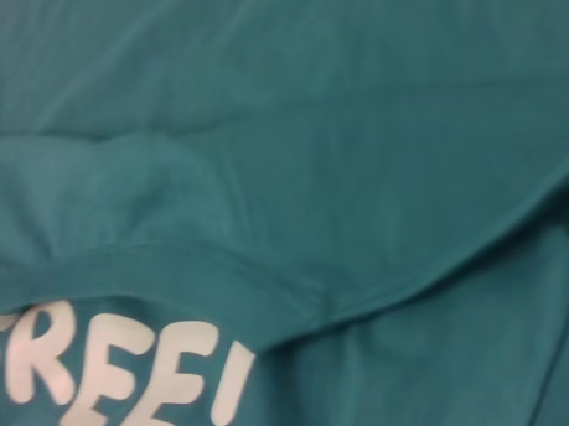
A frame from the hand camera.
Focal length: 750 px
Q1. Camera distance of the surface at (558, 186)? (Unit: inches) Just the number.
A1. 9.8

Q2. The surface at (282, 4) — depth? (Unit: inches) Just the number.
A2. 13.9

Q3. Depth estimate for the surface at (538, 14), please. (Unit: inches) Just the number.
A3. 11.0

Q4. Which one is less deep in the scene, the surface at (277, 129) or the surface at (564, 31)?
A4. surface at (564, 31)

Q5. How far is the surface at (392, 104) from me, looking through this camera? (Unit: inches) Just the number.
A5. 11.9

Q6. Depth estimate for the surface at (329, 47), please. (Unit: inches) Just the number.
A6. 12.9

